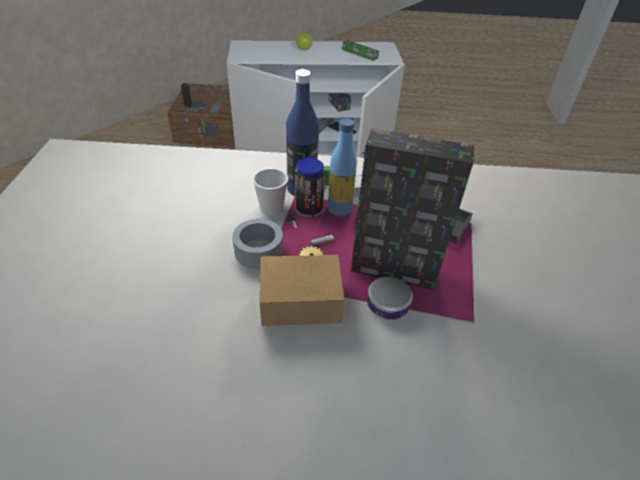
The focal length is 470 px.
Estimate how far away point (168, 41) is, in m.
3.073
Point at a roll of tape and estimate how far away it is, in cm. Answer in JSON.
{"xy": [254, 233], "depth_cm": 102.6}
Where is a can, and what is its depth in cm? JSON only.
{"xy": [389, 298], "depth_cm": 88.4}
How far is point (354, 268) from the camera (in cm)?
96.9
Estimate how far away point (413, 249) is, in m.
0.891
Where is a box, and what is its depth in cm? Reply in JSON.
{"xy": [300, 290], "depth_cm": 84.6}
